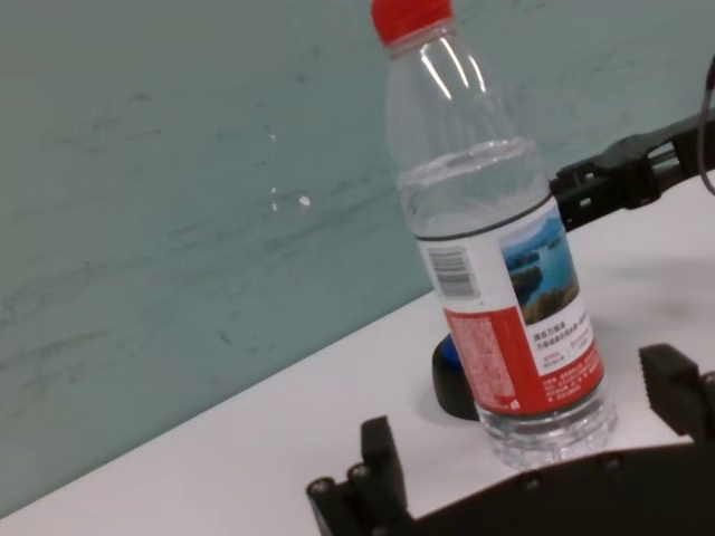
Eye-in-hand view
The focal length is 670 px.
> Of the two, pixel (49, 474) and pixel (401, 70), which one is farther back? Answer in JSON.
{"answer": "pixel (49, 474)"}
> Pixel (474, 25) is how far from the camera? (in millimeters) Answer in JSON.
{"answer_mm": 610}
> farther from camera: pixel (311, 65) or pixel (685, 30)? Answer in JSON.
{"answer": "pixel (685, 30)"}
